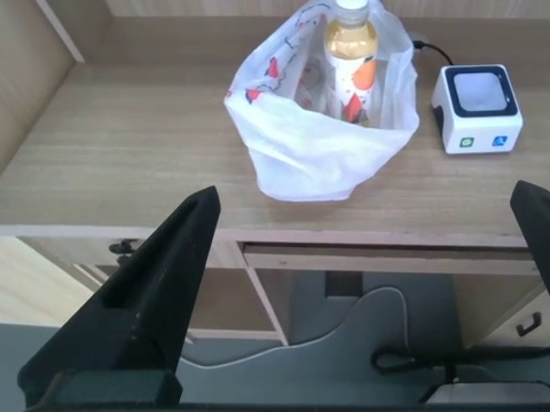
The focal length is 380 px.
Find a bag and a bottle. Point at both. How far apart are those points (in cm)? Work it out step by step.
Bag: pixel (317, 153), depth ≈ 43.3 cm
Bottle: pixel (350, 34), depth ≈ 43.9 cm
Gap across the image ≈ 14.4 cm
Depth gap = 43.9 - 43.3 = 0.6 cm
Distance = √(gap across the image² + depth gap²) = √(14.4² + 0.6²) = 14.4 cm
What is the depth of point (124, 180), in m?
0.510
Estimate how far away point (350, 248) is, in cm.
53.3
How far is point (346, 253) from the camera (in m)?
0.532
